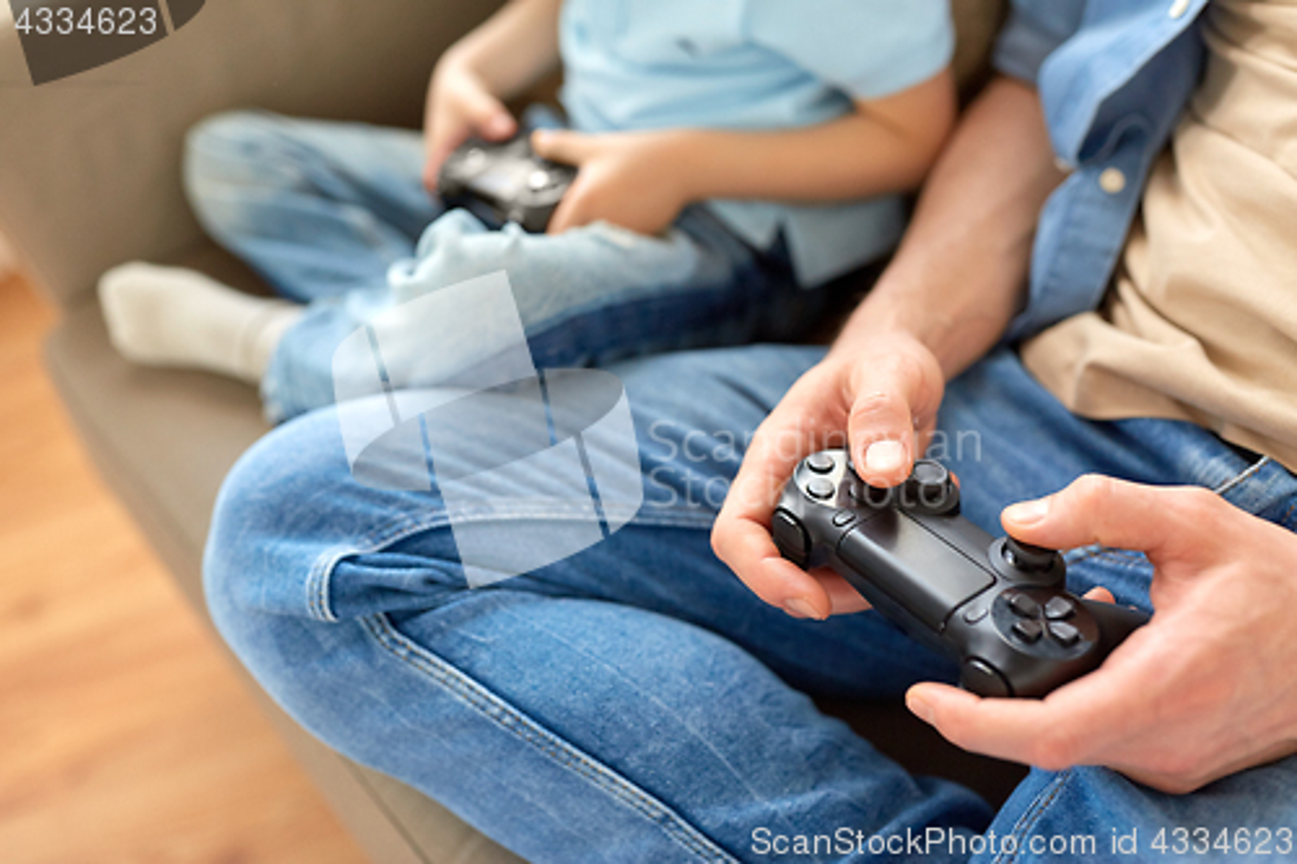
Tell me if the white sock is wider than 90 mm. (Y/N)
N

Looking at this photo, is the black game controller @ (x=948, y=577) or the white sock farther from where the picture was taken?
white sock

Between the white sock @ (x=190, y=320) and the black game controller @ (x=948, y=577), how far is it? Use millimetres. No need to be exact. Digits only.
543

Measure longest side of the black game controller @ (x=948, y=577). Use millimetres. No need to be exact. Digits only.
149

